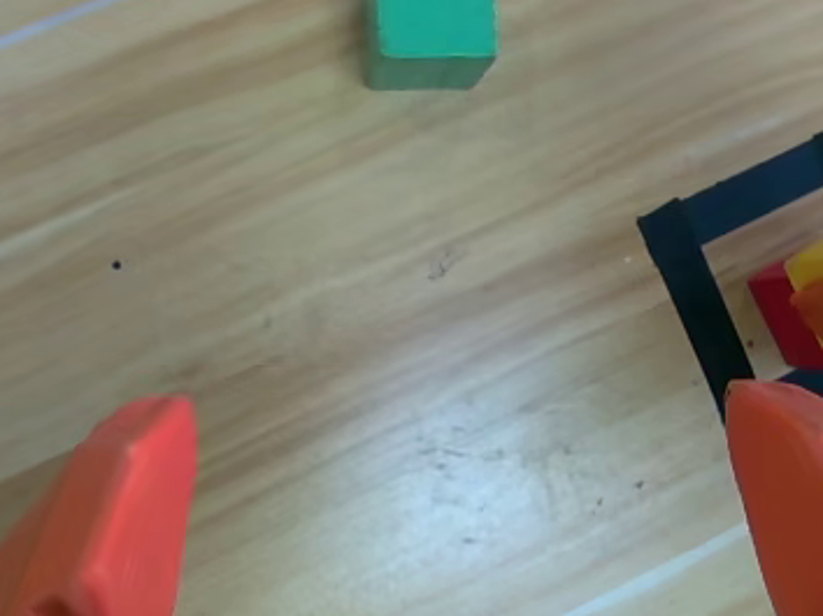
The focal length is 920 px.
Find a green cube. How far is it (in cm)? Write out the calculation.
Location: (433, 10)
Edge pixels: (370, 13), (496, 13)
Span in the image = 496 - 370 = 126 px
True span ~ 4.3 cm
Depth = focal length * true span / span in the image = 920 * 4.3 / 126 = 31.4 cm
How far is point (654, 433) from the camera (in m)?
0.364
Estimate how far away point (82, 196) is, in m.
0.331
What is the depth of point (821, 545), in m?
0.108
